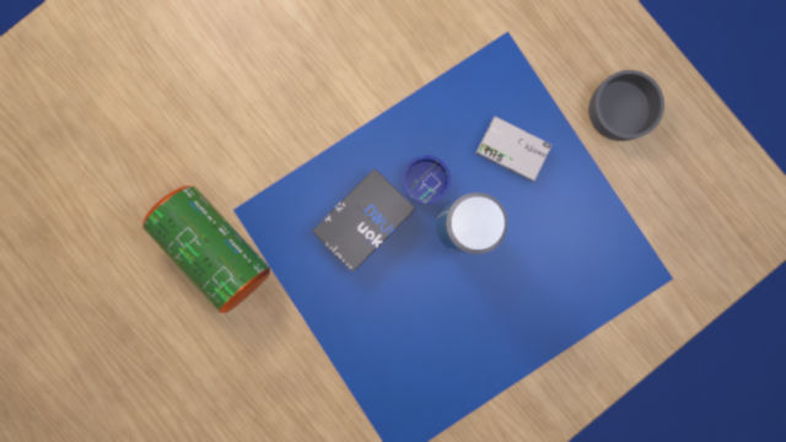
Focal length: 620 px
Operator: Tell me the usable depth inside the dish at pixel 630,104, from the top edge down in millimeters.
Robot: About 26 mm
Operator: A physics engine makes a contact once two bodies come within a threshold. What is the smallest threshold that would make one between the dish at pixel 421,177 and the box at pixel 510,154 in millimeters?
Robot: About 35 mm
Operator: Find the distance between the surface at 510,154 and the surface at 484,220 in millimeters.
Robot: About 147 mm
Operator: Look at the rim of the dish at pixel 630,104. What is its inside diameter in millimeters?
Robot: About 64 mm
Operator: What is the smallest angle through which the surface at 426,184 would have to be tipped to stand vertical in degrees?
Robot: About 90 deg
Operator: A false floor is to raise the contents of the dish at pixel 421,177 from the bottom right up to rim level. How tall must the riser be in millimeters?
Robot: About 13 mm
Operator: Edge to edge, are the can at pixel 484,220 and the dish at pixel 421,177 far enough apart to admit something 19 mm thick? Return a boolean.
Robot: False
